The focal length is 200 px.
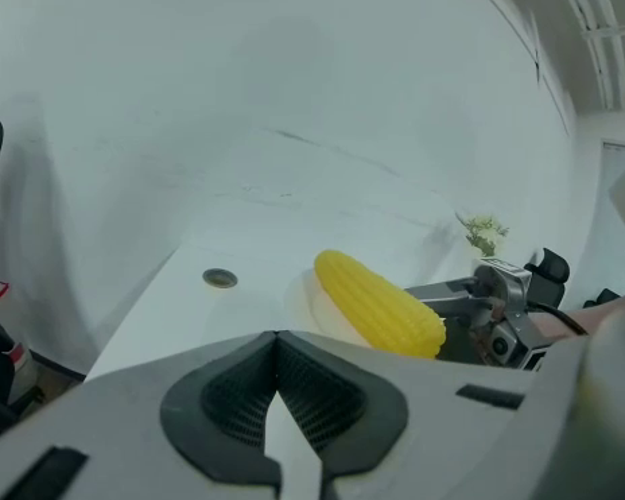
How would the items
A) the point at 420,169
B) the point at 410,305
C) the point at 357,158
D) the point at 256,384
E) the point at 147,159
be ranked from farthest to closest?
the point at 420,169 → the point at 357,158 → the point at 147,159 → the point at 410,305 → the point at 256,384

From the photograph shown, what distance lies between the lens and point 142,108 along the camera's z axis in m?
0.285

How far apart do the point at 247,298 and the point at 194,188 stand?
273mm

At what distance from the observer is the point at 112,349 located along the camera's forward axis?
14.9 centimetres

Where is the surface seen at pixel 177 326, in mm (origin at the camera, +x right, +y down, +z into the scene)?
(-176, 108, 227)

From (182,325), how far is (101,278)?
16.58 inches

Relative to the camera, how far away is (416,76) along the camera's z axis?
45.5cm

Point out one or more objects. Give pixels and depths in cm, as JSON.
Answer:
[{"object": "corn", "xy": [377, 302], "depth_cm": 15.0}]

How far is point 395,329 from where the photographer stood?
0.139m

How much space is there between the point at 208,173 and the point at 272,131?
174 mm

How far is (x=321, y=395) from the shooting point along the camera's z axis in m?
0.077

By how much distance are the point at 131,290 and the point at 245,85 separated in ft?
1.970

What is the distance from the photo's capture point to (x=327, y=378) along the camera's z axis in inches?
2.93

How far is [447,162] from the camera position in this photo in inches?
23.03

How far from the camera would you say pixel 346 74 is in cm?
40.2

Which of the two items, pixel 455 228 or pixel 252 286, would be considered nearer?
pixel 252 286

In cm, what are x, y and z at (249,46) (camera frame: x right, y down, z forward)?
(-11.7, -45.3, 31.2)
